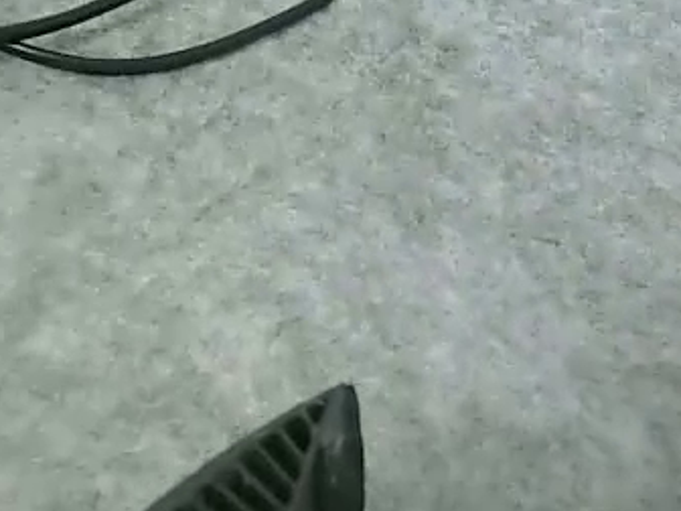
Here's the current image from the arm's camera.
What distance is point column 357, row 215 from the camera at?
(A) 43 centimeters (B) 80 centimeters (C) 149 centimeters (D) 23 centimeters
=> D
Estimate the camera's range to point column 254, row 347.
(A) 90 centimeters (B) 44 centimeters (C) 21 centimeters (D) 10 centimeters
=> C
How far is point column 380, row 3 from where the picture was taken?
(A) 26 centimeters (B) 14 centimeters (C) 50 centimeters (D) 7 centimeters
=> A
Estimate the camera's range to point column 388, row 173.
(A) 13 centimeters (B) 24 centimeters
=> B
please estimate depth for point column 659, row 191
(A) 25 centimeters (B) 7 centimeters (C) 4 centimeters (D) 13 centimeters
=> A
